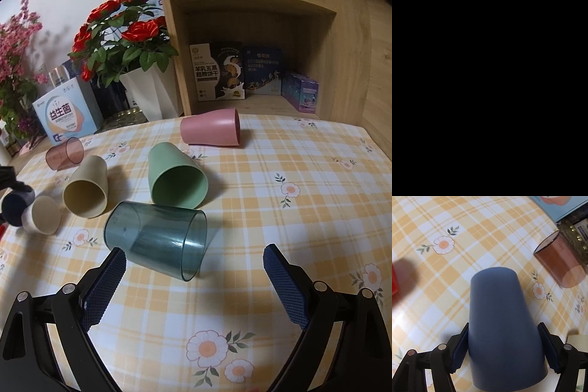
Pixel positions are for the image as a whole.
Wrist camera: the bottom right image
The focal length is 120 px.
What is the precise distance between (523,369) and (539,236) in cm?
24.6

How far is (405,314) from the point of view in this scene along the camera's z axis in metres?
0.112

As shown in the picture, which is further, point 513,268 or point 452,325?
point 513,268

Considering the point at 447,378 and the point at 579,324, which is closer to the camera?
the point at 447,378

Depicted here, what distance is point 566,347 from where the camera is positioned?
6.3 centimetres

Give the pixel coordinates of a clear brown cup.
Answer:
[560, 262]

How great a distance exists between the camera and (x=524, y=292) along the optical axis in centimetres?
17.4

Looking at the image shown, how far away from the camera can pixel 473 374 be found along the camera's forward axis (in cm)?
7.6

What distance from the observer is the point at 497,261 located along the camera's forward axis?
16.6 centimetres

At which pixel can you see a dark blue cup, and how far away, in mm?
(503, 330), 81 mm

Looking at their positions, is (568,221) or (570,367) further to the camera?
(568,221)

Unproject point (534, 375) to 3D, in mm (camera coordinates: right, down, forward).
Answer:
(28, 56, 60)

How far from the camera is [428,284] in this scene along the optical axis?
12.8cm

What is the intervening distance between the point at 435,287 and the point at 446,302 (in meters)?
0.022

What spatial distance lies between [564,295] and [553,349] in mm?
191

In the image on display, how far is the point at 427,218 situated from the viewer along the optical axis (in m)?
0.134

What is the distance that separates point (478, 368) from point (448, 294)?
0.092 m

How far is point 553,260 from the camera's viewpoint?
0.551 feet

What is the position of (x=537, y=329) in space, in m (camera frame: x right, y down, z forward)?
(0.041, 0.032, 0.092)
